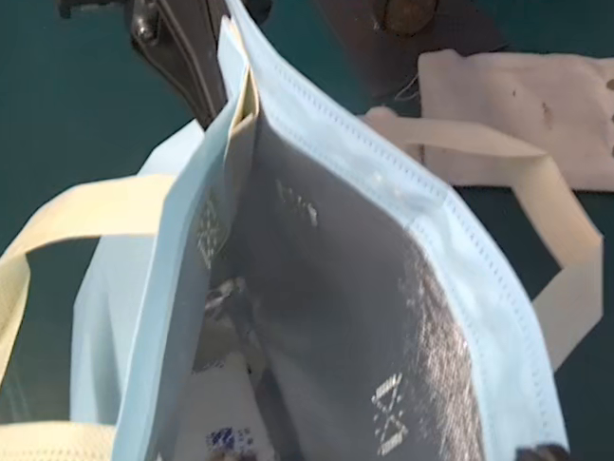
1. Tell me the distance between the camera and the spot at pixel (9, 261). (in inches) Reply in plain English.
About 10.7 inches from the camera.
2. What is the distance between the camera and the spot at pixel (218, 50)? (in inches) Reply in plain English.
Somewhere near 9.1 inches.
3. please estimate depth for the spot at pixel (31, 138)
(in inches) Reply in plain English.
About 21.3 inches.
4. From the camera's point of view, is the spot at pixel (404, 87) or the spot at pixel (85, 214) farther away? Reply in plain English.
Looks like the spot at pixel (404, 87).
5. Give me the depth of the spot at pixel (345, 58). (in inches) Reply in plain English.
Around 22.4 inches.
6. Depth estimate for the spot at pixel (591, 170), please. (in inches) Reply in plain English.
Depth: 19.6 inches.
